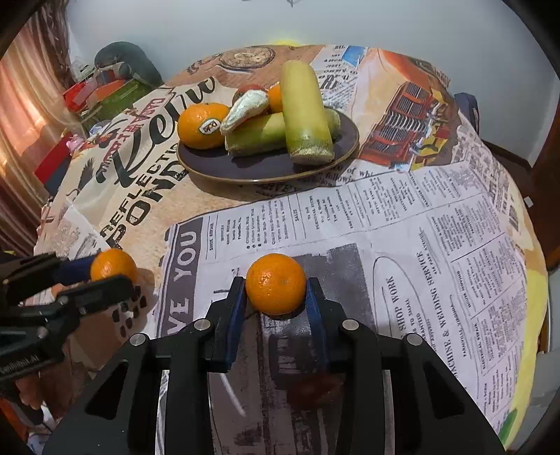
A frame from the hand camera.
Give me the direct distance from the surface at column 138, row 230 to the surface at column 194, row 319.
10.8 cm
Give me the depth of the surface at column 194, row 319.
12.2 cm
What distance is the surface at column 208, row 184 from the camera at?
19.7 cm
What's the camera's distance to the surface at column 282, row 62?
36.3 cm
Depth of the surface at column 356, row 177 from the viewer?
17.1 cm
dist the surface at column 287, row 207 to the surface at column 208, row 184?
8.5 cm
